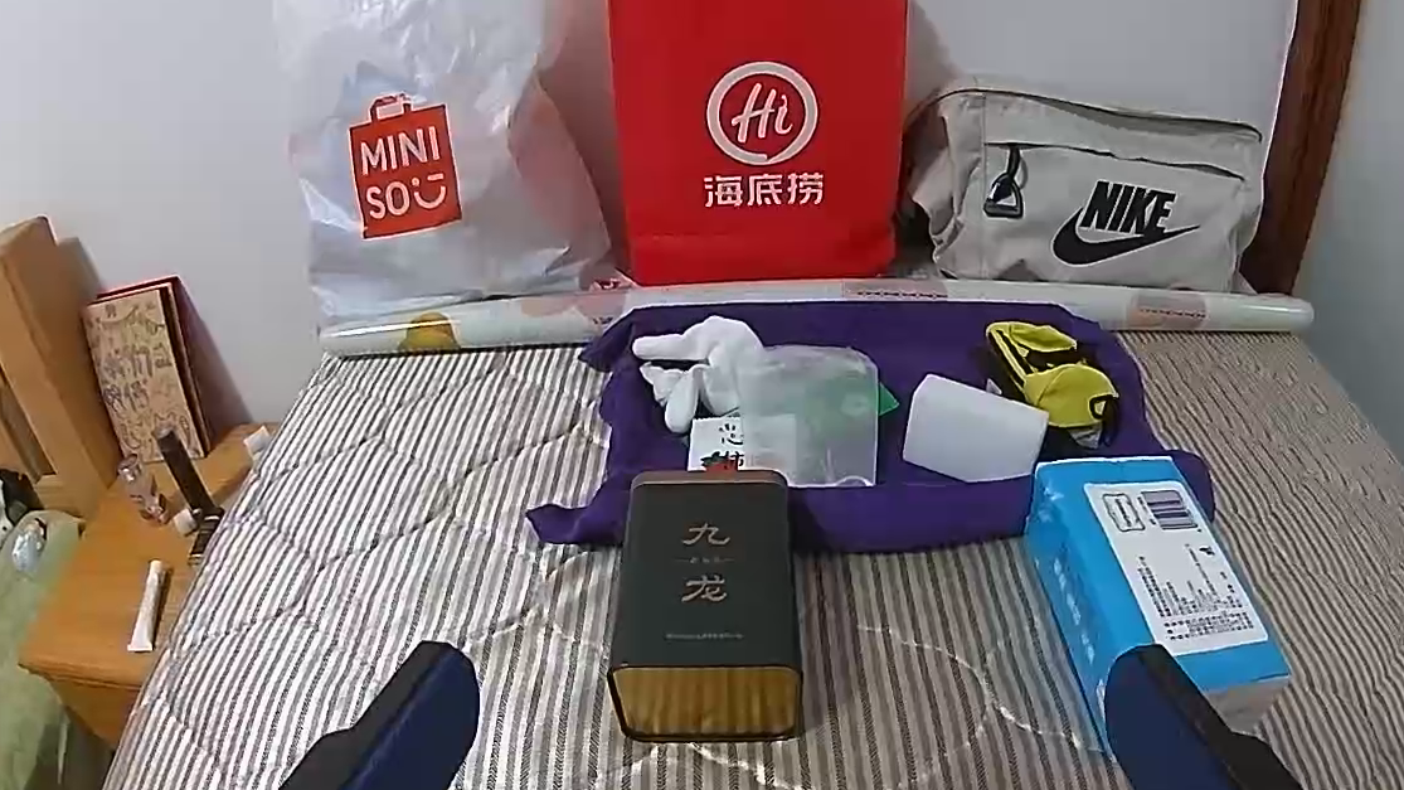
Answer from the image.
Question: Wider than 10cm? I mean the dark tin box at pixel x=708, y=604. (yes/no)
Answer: No.

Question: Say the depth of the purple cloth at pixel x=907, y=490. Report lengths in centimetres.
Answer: 41.3cm.

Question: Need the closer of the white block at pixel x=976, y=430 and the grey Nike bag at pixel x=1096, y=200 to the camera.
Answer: The white block.

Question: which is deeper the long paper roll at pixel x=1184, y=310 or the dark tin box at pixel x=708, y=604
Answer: The long paper roll.

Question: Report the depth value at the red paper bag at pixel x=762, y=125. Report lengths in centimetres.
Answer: 56.6cm.

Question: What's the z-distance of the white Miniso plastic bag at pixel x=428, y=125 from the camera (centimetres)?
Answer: 47.9cm.

